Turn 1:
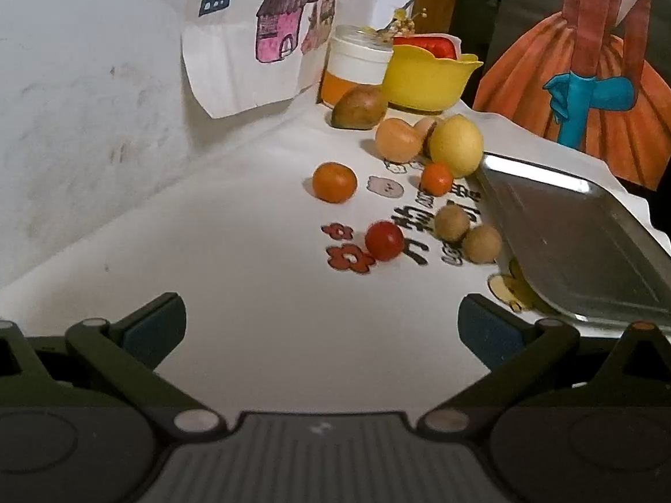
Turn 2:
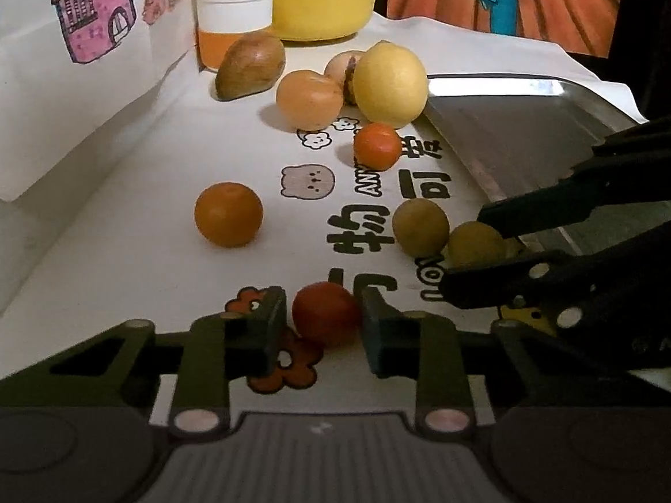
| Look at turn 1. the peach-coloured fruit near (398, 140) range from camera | 41.1 centimetres |
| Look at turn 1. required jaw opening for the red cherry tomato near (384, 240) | 2.4 centimetres |
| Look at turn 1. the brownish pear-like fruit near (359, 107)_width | 6.4 centimetres |
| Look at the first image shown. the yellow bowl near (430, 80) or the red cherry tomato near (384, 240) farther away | The yellow bowl |
